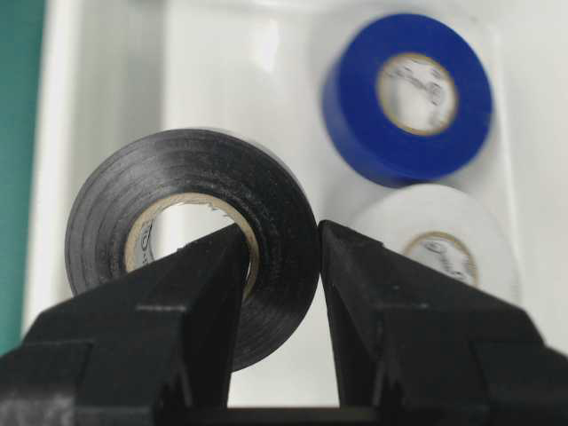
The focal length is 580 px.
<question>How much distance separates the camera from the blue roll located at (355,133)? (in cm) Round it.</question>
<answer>Roughly 23 centimetres.</answer>
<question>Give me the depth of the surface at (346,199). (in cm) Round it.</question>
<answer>Roughly 25 centimetres from the viewpoint.</answer>
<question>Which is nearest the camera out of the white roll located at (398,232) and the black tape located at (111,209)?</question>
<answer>The black tape is closer.</answer>
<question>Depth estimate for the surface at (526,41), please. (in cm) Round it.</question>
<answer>Around 27 centimetres.</answer>
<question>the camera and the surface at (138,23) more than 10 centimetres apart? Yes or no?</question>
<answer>Yes</answer>
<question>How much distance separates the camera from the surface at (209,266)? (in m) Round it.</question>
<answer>That's 0.11 metres.</answer>
